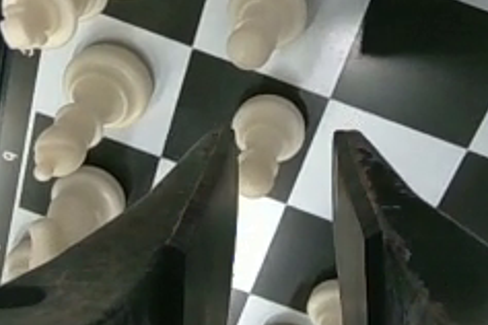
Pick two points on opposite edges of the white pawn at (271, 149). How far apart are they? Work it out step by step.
Physical size ≈ 1.9 cm
Opposite edges: (265, 94), (275, 182)
Size in the image = √((275 − 265)² + (182 − 94)²) = 89 px
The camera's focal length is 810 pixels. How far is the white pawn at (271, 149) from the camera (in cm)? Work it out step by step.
Depth = focal length × physical size ÷ size in the image = 810 × 1.9 ÷ 89 = 17.3 cm
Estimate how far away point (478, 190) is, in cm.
17.8
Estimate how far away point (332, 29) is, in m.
0.166
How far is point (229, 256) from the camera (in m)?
0.145
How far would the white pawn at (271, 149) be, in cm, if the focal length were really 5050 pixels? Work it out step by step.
Depth = focal length × physical size ÷ size in the image = 5050 × 1.9 ÷ 89 = 107.8 cm
